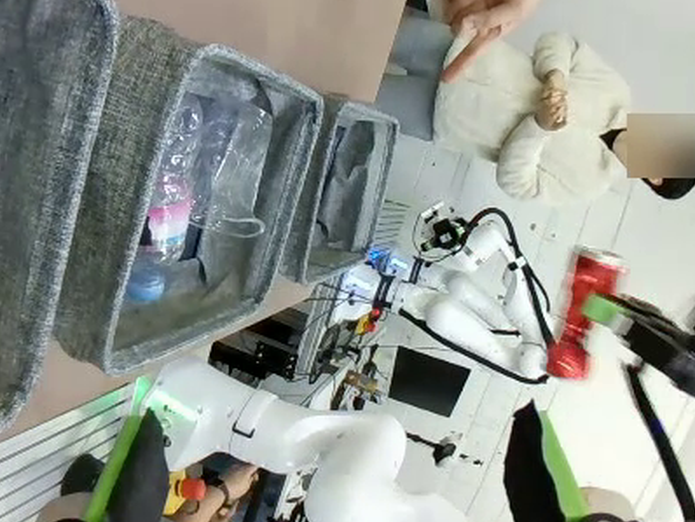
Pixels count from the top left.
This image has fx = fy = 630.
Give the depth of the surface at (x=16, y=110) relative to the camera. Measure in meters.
The camera is 0.276 m from the surface at (x=16, y=110).

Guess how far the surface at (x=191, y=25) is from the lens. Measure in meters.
Looks like 0.468 m.

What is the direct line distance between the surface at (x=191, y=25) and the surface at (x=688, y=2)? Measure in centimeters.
Close to 314.6 cm.

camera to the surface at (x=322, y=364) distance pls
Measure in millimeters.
Close to 2272 mm.

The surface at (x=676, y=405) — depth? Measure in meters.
That's 3.368 m.

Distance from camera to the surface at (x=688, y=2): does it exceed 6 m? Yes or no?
no

